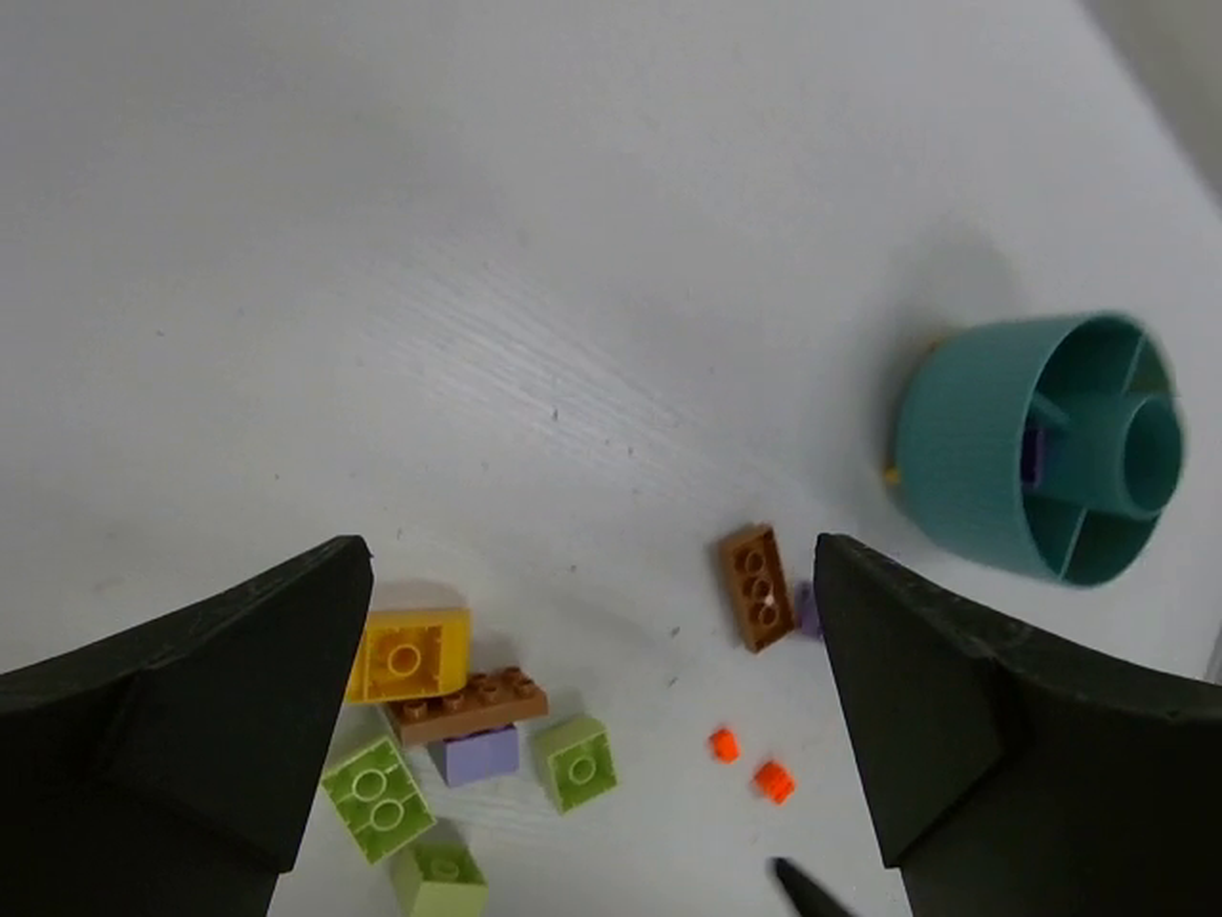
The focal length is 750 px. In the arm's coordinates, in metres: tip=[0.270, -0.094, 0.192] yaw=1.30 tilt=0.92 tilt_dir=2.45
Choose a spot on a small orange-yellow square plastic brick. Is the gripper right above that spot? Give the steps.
Small orange-yellow square plastic brick: at (722, 740)
Where the gripper would land: (396, 478)
Error right in the image ≈ 0.169 m
Error up in the image ≈ -0.151 m
Image right, in the arm's axes = (cos(yaw), sin(yaw)) = (cos(1.30), sin(1.30)) = (0.267, 0.964)
Image up, in the arm's axes = (-sin(yaw), cos(yaw)) = (-0.964, 0.267)
Move = error right * image right + error up * image up = 0.169 * (0.267, 0.964) + (-0.151) * (-0.964, 0.267) = (0.191, 0.123) m
Goal = tip + move = (0.270, -0.094) + (0.191, 0.123) = (0.461, 0.029) m
Length of the move = sqrt(0.191^2 + 0.123^2) = 0.227 m
Lined up (within 0.02 m)? 0.227 >= 0.02, so no
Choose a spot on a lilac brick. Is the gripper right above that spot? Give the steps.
Lilac brick: at (482, 755)
Where the gripper would land: (396, 478)
Error right in the image ≈ 0.026 m
Error up in the image ≈ -0.116 m
Image right, in the arm's axes = (cos(yaw), sin(yaw)) = (cos(1.30), sin(1.30)) = (0.267, 0.964)
Image up, in the arm's axes = (-sin(yaw), cos(yaw)) = (-0.964, 0.267)
Move = error right * image right + error up * image up = 0.026 * (0.267, 0.964) + (-0.116) * (-0.964, 0.267) = (0.119, -0.006) m
Goal = tip + move = (0.270, -0.094) + (0.119, -0.006) = (0.389, -0.100) m
Length of the move = sqrt(0.119^2 + (-0.006)^2) = 0.119 m
Lined up (within 0.02 m)? 0.119 >= 0.02, so no
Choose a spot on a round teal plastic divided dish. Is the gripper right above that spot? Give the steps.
Round teal plastic divided dish: at (1041, 430)
Where the gripper would land: (396, 478)
Error right in the image ≈ 0.312 m
Error up in the image ≈ 0.015 m
Image right, in the arm's axes = (cos(yaw), sin(yaw)) = (cos(1.30), sin(1.30)) = (0.267, 0.964)
Image up, in the arm's axes = (-sin(yaw), cos(yaw)) = (-0.964, 0.267)
Move = error right * image right + error up * image up = 0.312 * (0.267, 0.964) + 0.015 * (-0.964, 0.267) = (0.069, 0.305) m
Goal = tip + move = (0.270, -0.094) + (0.069, 0.305) = (0.339, 0.211) m
Length of the move = sqrt(0.069^2 + 0.305^2) = 0.313 m
Lined up (within 0.02 m)? 0.313 >= 0.02, so no
